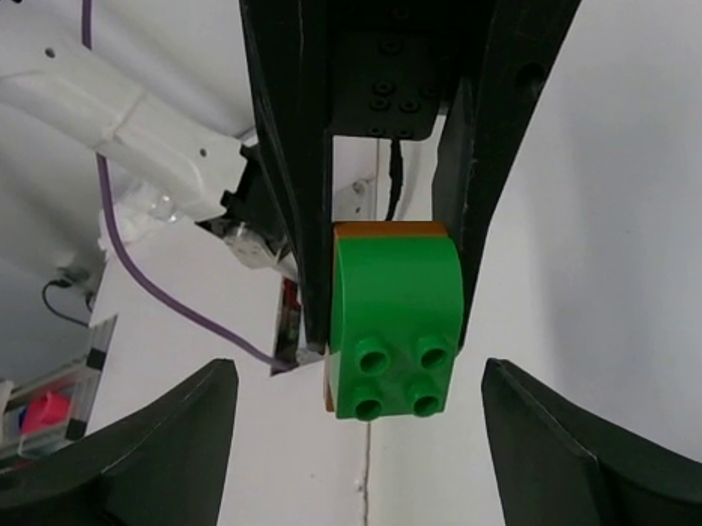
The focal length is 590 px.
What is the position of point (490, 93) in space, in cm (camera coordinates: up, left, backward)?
(4.3, -3.5, -15.0)

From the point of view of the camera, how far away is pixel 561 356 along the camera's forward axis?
1.339 feet

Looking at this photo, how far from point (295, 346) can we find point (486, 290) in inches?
8.55

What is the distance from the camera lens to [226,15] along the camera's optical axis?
80.6 cm

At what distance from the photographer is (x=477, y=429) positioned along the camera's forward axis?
0.43 meters

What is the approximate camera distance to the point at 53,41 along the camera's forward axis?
0.40 meters

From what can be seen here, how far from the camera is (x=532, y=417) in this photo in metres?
0.10

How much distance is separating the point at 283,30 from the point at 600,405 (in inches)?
12.87

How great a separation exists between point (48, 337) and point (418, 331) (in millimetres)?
1557

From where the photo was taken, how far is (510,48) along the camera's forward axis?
0.473 ft

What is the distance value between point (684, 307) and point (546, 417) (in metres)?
0.32

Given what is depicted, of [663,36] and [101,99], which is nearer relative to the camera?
[101,99]

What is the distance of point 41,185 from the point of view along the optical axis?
3.714 feet

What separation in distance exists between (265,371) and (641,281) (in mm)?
375

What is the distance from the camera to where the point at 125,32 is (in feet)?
2.69

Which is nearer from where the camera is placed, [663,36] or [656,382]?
[656,382]

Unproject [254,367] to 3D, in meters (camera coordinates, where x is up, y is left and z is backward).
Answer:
(-0.111, 0.102, -0.629)

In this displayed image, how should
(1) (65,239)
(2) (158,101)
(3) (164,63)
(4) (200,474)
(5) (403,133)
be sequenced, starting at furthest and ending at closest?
(1) (65,239) > (3) (164,63) > (2) (158,101) > (5) (403,133) > (4) (200,474)

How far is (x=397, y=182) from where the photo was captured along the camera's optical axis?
579mm

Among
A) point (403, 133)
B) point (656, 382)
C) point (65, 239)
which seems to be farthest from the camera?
point (65, 239)

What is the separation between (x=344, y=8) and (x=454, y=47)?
0.111 ft

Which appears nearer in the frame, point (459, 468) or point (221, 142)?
point (459, 468)

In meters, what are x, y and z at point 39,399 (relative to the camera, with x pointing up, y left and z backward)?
(-0.218, 0.497, -0.947)
